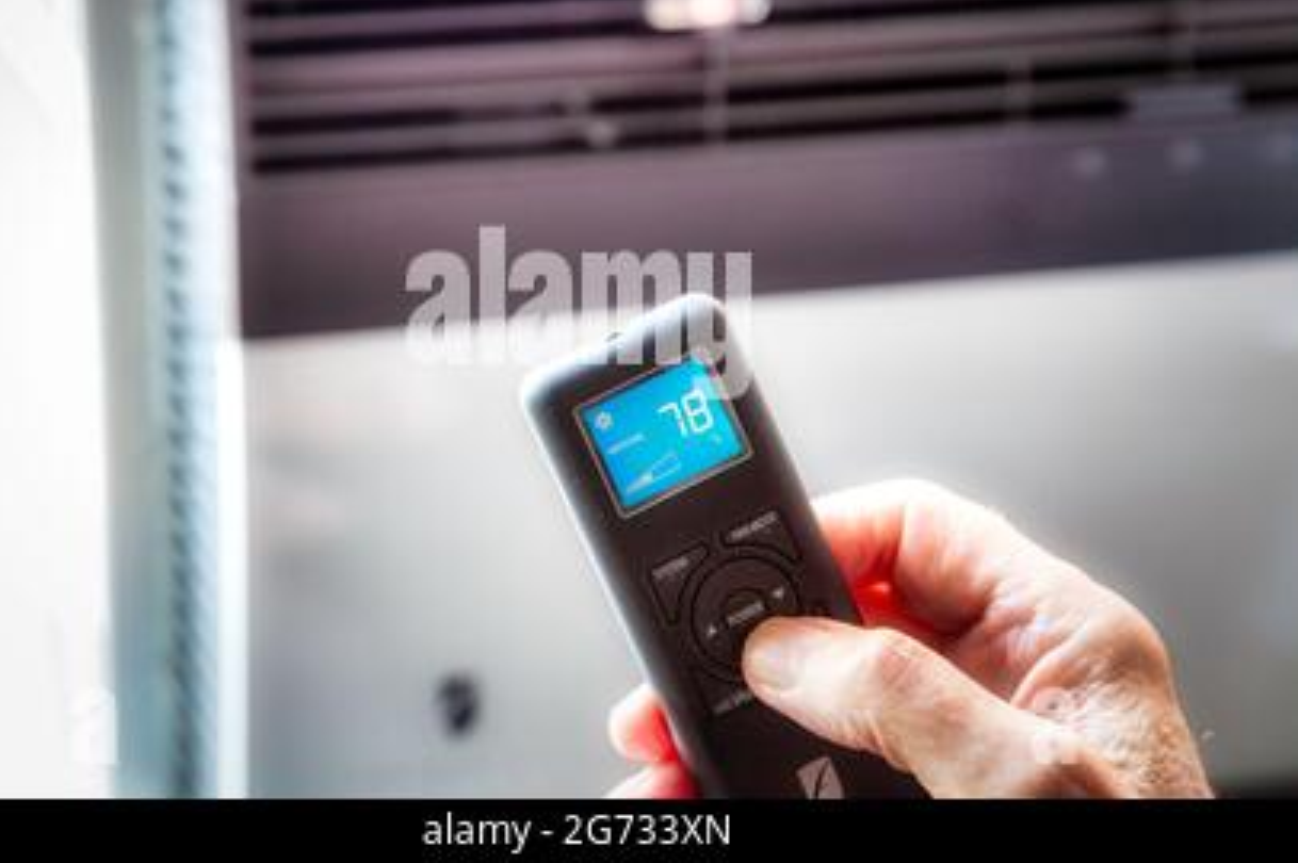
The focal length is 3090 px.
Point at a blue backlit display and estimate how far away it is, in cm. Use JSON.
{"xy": [663, 433], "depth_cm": 62.7}
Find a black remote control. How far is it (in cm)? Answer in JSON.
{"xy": [698, 538], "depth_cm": 63.2}
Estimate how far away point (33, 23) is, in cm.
91.2
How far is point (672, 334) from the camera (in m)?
0.624
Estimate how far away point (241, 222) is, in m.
0.937
